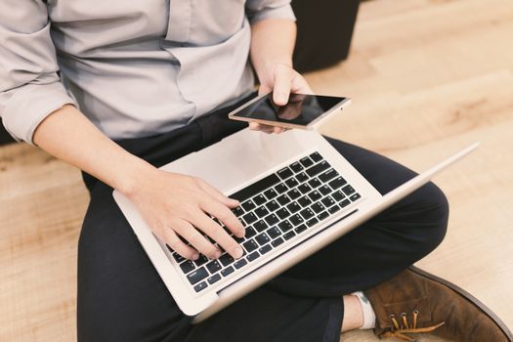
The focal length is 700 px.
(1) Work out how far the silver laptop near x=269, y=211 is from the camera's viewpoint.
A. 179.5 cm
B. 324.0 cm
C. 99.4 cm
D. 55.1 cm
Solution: C.
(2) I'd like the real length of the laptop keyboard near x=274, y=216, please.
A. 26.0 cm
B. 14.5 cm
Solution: A.
